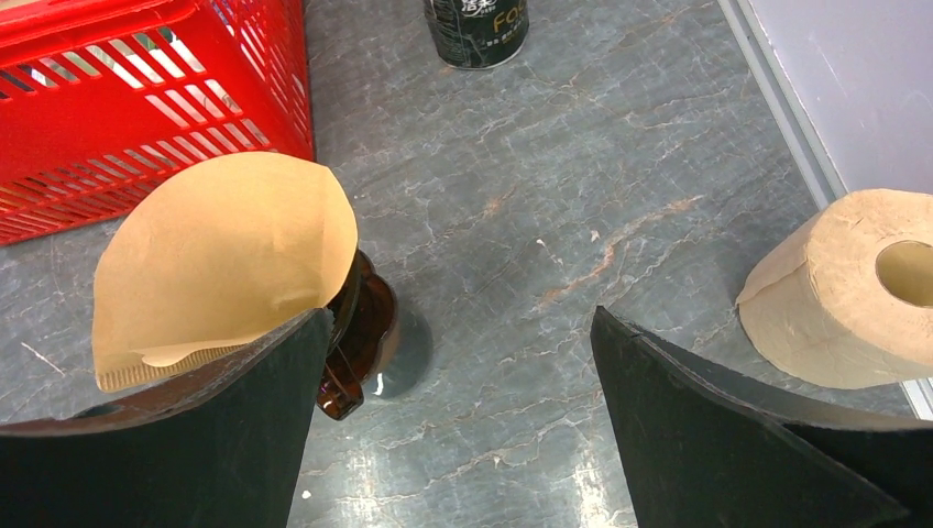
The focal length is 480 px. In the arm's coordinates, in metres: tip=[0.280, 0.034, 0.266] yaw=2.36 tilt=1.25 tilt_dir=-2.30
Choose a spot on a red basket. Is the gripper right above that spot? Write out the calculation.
Red basket: pixel (132, 99)
Where the gripper would land: (512, 395)
Offset right in the picture ≈ -0.247 m
Offset up in the picture ≈ 0.192 m
Picture right, in the arm's axes = (cos(yaw), sin(yaw)) = (cos(2.36), sin(2.36)) = (-0.710, 0.704)
Picture up, in the arm's axes = (-sin(yaw), cos(yaw)) = (-0.704, -0.710)
Move = offset right × picture right + offset up × picture up = -0.247 × (-0.710, 0.704) + 0.192 × (-0.704, -0.710) = (0.040, -0.310) m
New position = tip + move = (0.280, 0.034) + (0.040, -0.310) = (0.320, -0.276) m
Distance to move = √(0.040² + (-0.310)²) = 0.313 m
Lined up (within 0.02 m)? 0.313 ≥ 0.02, so no
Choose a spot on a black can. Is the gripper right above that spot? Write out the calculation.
Black can: pixel (479, 22)
Where the gripper would land: (512, 395)
Offset right in the picture ≈ -0.011 m
Offset up in the picture ≈ 0.323 m
Picture right, in the arm's axes = (cos(yaw), sin(yaw)) = (cos(2.36), sin(2.36)) = (-0.710, 0.704)
Picture up, in the arm's axes = (-sin(yaw), cos(yaw)) = (-0.704, -0.710)
Move = offset right × picture right + offset up × picture up = -0.011 × (-0.710, 0.704) + 0.323 × (-0.704, -0.710) = (-0.220, -0.237) m
New position = tip + move = (0.280, 0.034) + (-0.220, -0.237) = (0.060, -0.203) m
Distance to move = √((-0.220)² + (-0.237)²) = 0.323 m
Lined up (within 0.02 m)? 0.323 ≥ 0.02, so no
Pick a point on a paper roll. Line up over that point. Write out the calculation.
Paper roll: pixel (847, 298)
Where the gripper would land: (512, 395)
Offset right in the picture ≈ 0.202 m
Offset up in the picture ≈ 0.039 m
Picture right, in the arm's axes = (cos(yaw), sin(yaw)) = (cos(2.36), sin(2.36)) = (-0.710, 0.704)
Picture up, in the arm's axes = (-sin(yaw), cos(yaw)) = (-0.704, -0.710)
Move = offset right × picture right + offset up × picture up = 0.202 × (-0.710, 0.704) + 0.039 × (-0.704, -0.710) = (-0.171, 0.115) m
New position = tip + move = (0.280, 0.034) + (-0.171, 0.115) = (0.109, 0.149) m
Distance to move = √((-0.171)² + 0.115²) = 0.206 m
Lined up before the move (within 0.02 m)? 0.206 ≥ 0.02, so no
